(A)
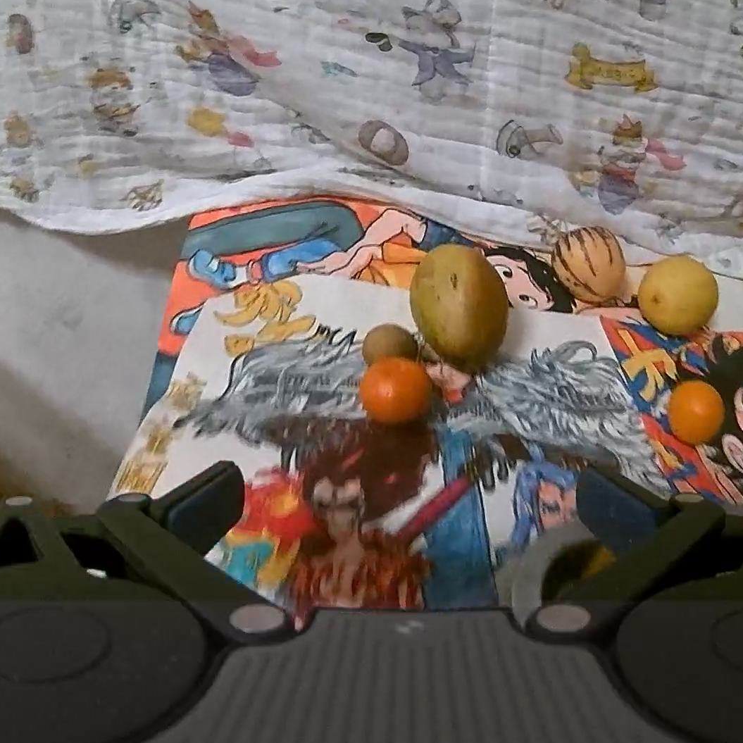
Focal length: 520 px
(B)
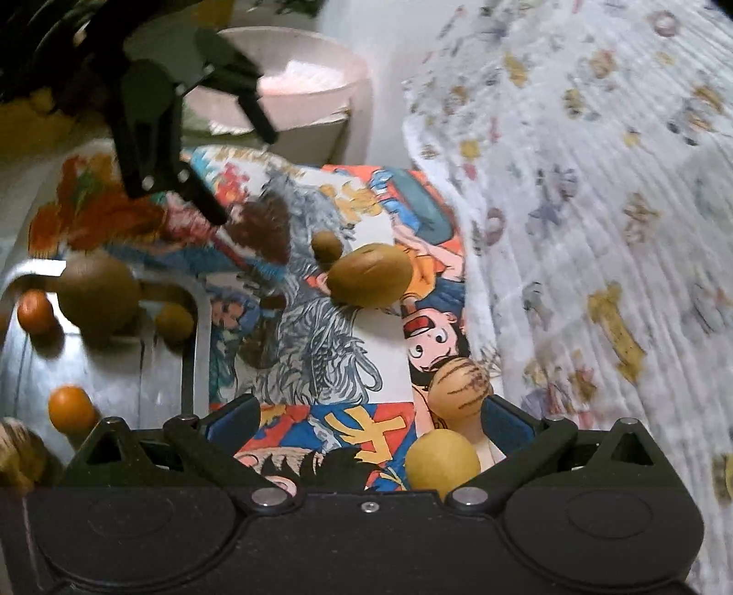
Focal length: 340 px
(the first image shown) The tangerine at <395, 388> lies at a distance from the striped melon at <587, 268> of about 6.9 inches.
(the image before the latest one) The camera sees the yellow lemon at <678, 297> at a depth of 12.4 inches.
